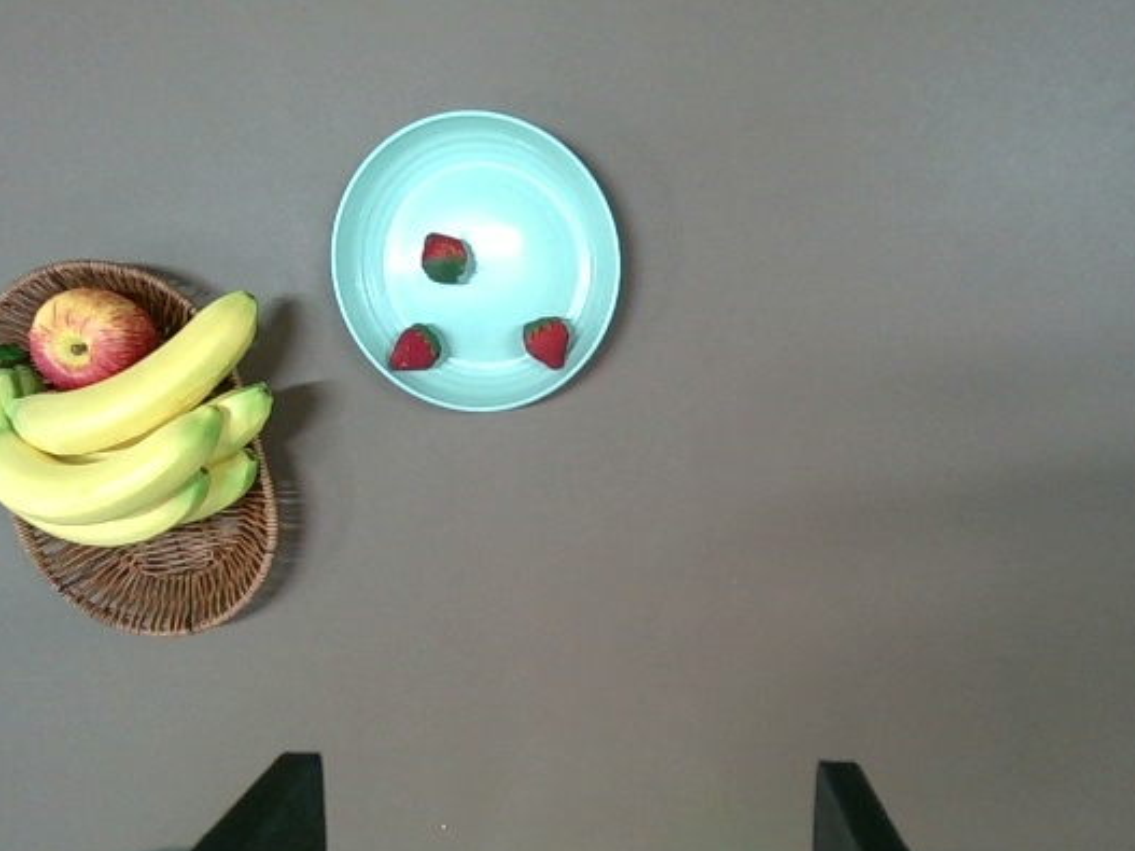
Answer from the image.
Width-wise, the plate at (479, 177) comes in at 19.7 centimeters.
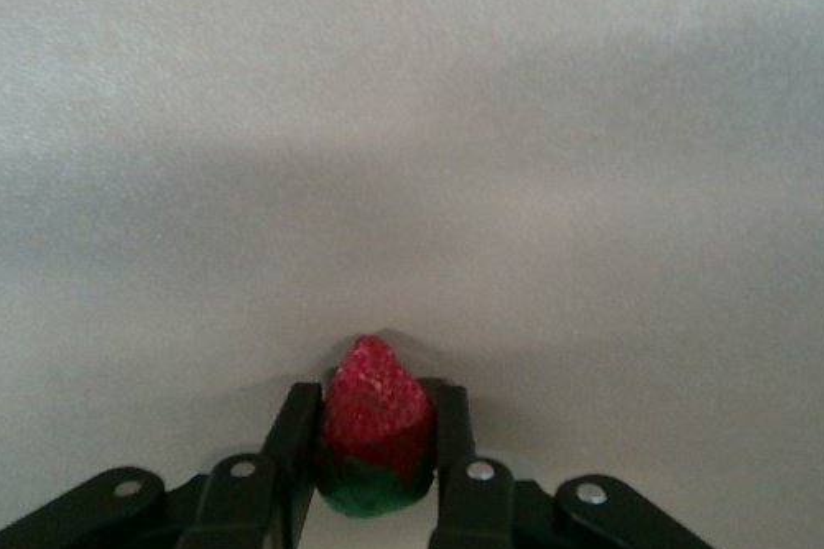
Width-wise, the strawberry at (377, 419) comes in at 2.6 centimeters.
